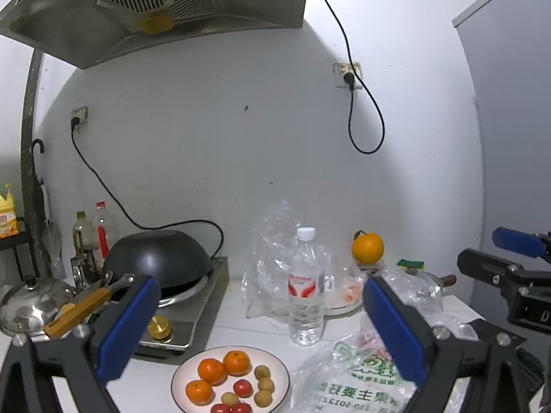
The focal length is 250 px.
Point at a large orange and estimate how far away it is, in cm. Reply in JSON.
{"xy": [367, 247], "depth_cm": 64.5}
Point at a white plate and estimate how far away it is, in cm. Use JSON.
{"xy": [280, 367], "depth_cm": 34.1}
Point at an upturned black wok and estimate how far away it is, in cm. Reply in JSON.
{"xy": [162, 259], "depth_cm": 53.7}
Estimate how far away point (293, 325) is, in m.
0.436
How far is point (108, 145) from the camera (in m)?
0.784
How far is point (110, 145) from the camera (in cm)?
78.4
